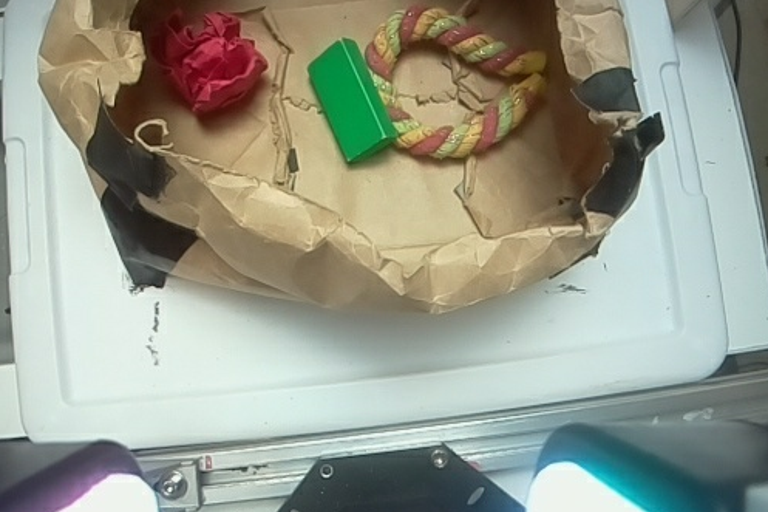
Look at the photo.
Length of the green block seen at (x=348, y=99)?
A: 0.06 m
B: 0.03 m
A: 0.06 m
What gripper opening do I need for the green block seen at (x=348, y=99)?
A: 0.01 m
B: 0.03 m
B: 0.03 m
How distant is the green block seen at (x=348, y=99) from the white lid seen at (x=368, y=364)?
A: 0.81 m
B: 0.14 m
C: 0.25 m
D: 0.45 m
B: 0.14 m
